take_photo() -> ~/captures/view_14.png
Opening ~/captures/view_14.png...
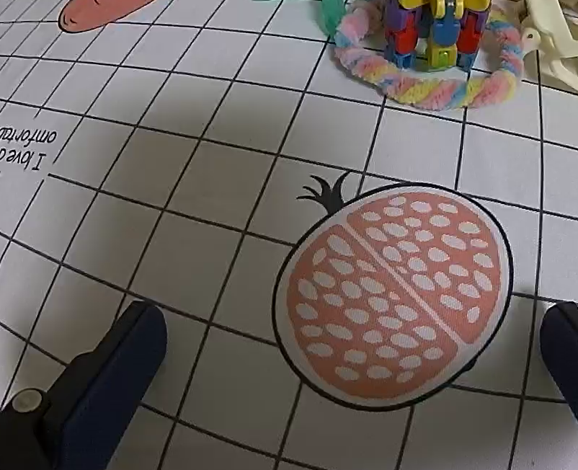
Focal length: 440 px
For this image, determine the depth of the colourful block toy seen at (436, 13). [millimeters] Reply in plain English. 119 mm.
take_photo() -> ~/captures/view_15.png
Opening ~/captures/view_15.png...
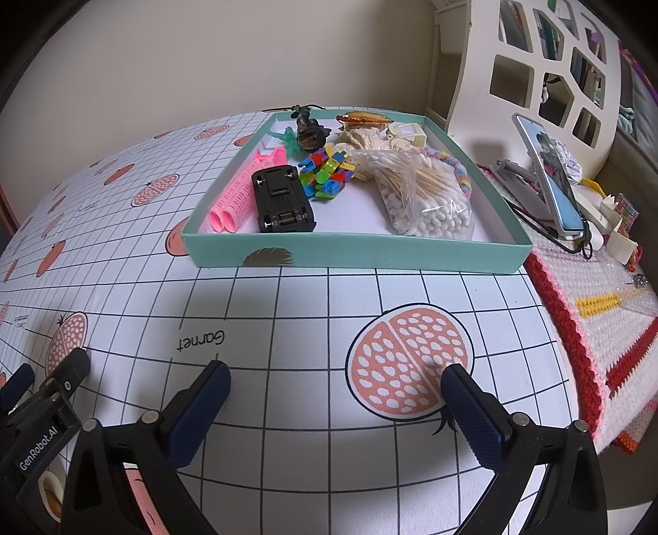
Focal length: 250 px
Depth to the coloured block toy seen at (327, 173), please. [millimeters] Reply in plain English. 174 mm from the camera.
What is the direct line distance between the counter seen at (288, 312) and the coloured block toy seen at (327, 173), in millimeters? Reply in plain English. It's about 107 mm.
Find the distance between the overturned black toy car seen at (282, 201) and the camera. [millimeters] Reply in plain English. Looks like 157 mm.
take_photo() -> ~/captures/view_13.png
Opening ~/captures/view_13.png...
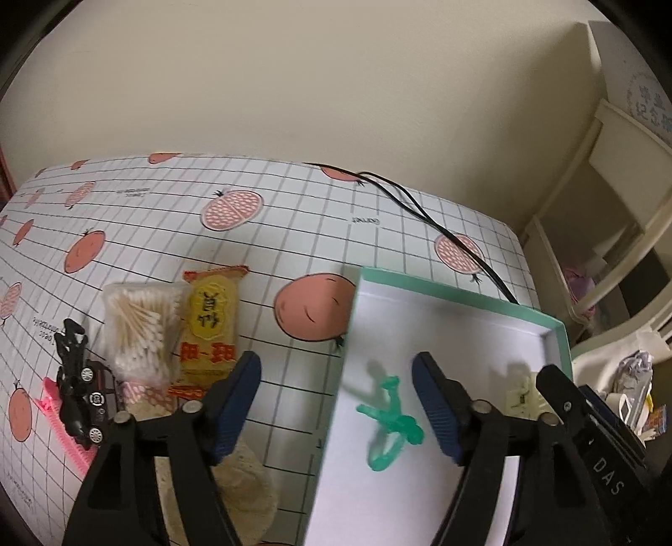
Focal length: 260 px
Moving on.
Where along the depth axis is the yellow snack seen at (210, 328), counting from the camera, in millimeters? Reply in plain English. Close to 155 mm.
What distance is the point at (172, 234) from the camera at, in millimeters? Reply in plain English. The camera is 224 mm from the point at (172, 234).
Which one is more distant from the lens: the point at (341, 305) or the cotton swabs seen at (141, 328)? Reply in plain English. That would be the point at (341, 305).
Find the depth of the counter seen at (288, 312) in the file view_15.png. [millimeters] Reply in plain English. I'd estimate 137 mm.
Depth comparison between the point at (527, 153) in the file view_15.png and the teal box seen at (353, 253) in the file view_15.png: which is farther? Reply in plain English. That would be the point at (527, 153) in the file view_15.png.
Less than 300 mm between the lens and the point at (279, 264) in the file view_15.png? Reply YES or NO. YES
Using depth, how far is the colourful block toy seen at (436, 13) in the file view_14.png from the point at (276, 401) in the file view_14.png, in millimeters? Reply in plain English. ~122 mm
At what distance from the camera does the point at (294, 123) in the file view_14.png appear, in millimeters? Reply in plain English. 148 mm from the camera.
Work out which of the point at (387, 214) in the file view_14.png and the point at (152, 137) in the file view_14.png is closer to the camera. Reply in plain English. The nearer one is the point at (387, 214) in the file view_14.png.
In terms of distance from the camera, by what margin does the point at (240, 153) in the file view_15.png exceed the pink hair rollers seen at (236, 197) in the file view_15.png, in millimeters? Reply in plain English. It's 46 mm farther away.
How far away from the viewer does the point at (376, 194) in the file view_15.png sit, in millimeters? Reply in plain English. Estimated at 204 mm.
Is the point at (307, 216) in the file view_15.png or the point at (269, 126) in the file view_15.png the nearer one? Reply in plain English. The point at (307, 216) in the file view_15.png is closer to the camera.
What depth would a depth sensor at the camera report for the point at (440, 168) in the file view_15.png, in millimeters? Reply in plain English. Around 168 mm.
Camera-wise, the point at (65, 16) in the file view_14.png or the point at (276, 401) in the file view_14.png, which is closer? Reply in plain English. That would be the point at (276, 401) in the file view_14.png.
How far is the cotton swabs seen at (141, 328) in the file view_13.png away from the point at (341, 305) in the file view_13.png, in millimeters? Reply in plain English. About 157 mm, straight-line.
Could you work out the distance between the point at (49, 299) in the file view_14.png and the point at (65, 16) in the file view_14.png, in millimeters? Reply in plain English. approx 165 mm
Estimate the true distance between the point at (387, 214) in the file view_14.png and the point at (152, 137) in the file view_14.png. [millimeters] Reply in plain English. It's about 88 mm.
